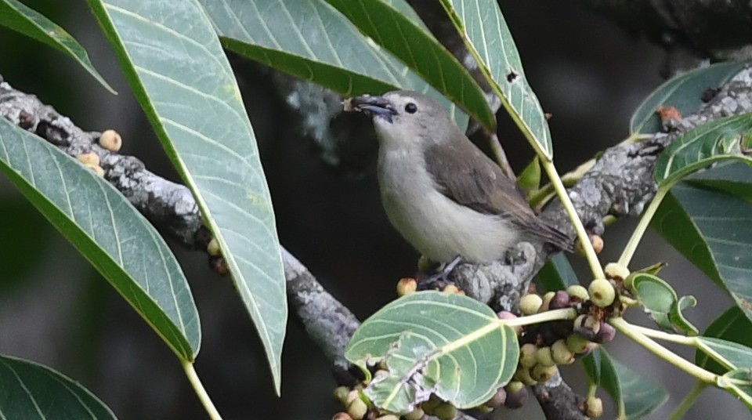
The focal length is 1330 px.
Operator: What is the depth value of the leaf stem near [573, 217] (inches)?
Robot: 14.0 inches.
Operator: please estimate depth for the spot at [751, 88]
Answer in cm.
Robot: 45.7 centimeters.
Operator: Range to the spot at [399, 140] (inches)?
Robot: 21.0 inches.
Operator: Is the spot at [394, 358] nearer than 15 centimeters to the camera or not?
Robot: No.
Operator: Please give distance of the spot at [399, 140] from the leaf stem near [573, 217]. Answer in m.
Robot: 0.185 meters.
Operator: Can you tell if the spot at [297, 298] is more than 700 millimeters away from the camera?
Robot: No.
